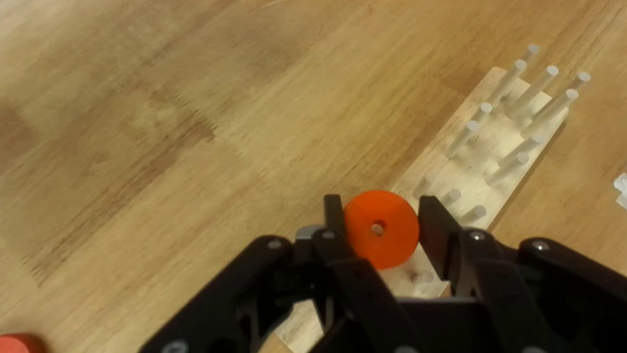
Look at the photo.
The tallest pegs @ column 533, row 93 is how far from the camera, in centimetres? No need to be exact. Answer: 20 centimetres
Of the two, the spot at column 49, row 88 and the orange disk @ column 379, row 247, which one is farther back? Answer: The spot at column 49, row 88
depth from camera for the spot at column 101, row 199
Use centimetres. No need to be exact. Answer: 22 centimetres
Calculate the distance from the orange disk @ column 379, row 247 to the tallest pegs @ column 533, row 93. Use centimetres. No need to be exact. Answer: 13 centimetres
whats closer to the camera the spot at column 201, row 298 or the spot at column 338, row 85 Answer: The spot at column 201, row 298
